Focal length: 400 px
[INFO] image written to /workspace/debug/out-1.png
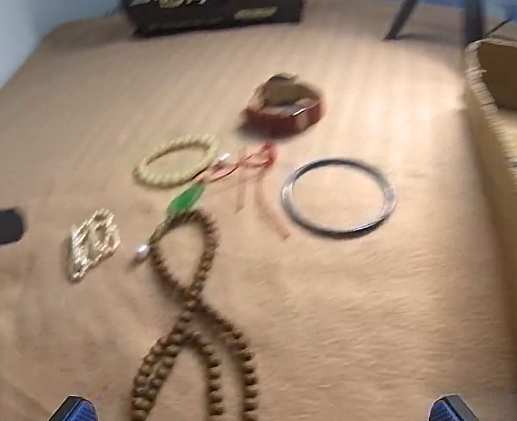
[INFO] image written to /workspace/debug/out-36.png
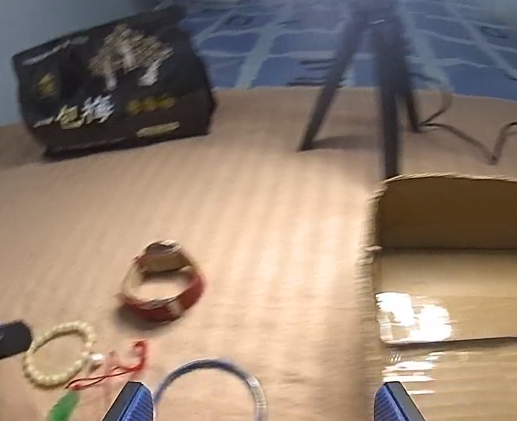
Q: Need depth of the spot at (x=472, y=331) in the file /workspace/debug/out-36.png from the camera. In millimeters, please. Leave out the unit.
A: 211
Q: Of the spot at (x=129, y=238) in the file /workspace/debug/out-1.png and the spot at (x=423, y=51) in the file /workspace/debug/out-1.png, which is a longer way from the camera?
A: spot at (x=423, y=51) in the file /workspace/debug/out-1.png
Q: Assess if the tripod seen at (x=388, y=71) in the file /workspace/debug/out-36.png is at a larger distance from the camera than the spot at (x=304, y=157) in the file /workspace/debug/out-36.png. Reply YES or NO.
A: NO.
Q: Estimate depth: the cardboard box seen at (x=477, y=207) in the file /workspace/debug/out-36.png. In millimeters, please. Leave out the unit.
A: 241
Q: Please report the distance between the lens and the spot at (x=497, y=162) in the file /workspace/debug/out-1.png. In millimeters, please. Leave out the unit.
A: 198
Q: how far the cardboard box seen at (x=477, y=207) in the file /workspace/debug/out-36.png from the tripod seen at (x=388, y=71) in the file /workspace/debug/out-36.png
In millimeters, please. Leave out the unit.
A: 123
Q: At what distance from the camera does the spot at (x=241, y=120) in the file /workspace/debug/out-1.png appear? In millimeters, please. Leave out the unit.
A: 325
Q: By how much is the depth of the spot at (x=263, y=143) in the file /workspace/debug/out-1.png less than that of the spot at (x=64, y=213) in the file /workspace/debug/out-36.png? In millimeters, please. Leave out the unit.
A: 79
